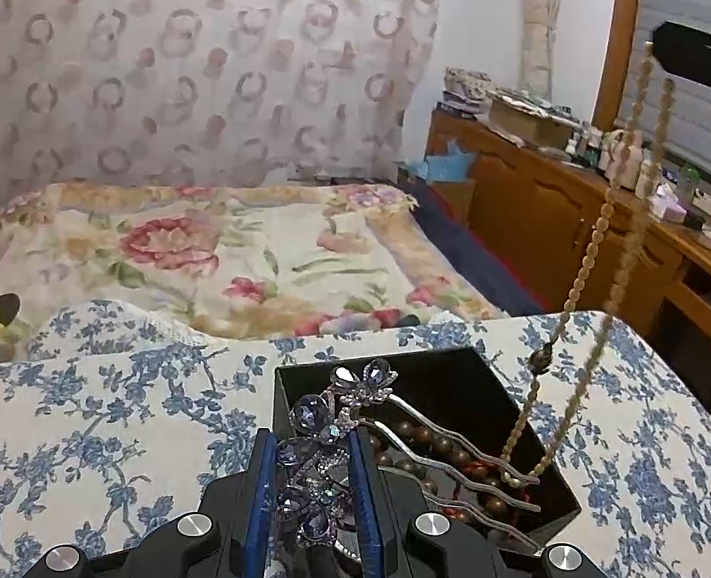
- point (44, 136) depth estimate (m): 1.52
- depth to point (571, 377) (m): 0.36
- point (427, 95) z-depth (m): 2.17
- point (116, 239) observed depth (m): 0.99
